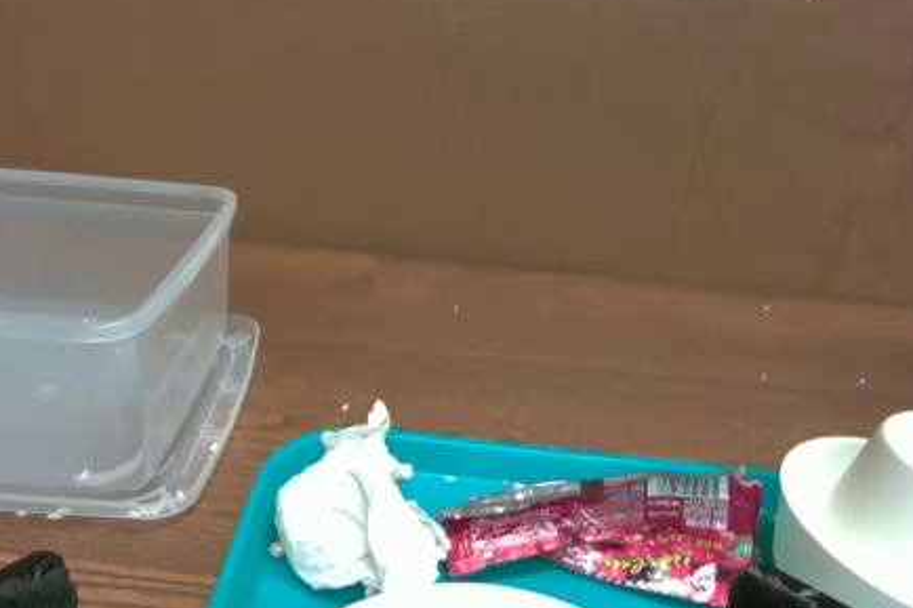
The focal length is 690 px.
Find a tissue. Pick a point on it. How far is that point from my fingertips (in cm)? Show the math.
Where the fingertips would meet: pixel (396, 590), depth ≈ 9.5 cm
Tissue: pixel (362, 537), depth ≈ 28.5 cm
Forward = object depth - fingertip depth = 28.5 - 9.5 = 19.0 cm
Right of the fingertips ≈ -1.6 cm
Down from the fingertips ≈ 4.5 cm
Total distance = √(forward² + right² + down²) = √(19.0² + (-1.6)² + 4.5²) = 19.6 cm
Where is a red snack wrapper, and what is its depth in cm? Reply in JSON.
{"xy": [609, 512], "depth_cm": 31.0}
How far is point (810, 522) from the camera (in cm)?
28.1
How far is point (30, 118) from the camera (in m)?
0.57
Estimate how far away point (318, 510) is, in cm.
28.8
